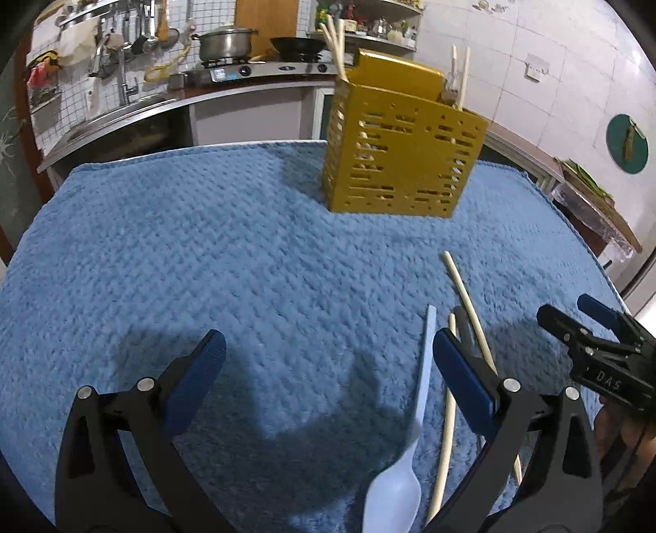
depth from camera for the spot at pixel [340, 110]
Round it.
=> Looks like 0.20 metres.
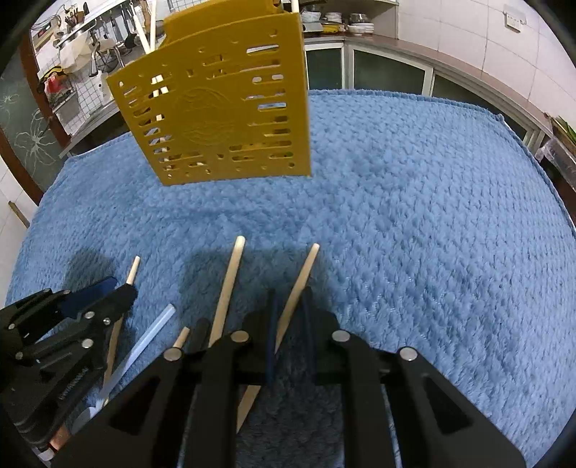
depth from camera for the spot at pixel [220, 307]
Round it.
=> Looks like 0.12 metres.
